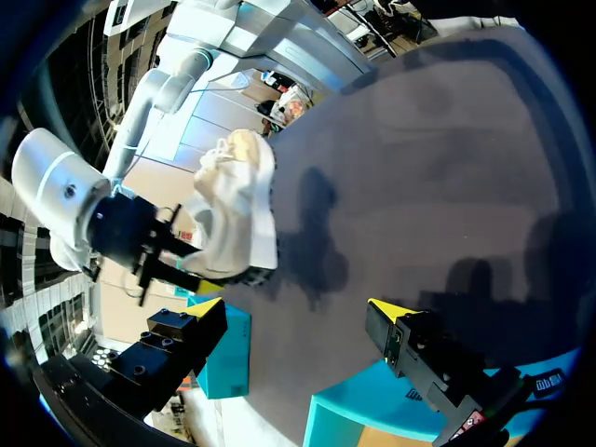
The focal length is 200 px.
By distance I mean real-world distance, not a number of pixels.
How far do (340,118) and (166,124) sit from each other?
1.975m

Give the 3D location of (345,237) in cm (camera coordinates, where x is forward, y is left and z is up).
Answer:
(34.7, -8.9, -1.6)

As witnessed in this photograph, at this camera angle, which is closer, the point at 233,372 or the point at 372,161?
the point at 372,161

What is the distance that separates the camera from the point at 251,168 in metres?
0.276

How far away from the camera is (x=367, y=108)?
364mm

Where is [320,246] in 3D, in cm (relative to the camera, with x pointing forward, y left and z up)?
(39.0, -4.9, -3.6)

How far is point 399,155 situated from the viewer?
0.288 m

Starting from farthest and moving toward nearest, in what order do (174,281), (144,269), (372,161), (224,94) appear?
(224,94), (372,161), (174,281), (144,269)

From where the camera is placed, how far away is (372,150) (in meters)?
0.336

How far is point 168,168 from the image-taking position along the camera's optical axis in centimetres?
187.8

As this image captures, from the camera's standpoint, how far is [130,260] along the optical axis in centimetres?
15.6

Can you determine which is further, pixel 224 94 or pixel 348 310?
pixel 224 94

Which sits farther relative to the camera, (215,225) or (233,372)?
(233,372)

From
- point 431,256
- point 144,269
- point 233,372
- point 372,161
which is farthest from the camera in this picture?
point 233,372

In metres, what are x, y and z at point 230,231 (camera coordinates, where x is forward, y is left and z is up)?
(0.233, 0.081, -0.004)

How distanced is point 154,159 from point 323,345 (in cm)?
245.2

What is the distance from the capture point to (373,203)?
314 mm

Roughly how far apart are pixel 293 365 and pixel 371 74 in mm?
728

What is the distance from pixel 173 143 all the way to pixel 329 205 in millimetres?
2026

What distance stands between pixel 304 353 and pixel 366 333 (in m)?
0.154

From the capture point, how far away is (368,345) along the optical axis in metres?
0.253

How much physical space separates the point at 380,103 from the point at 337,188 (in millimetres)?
219

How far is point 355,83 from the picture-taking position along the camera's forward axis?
0.410 m
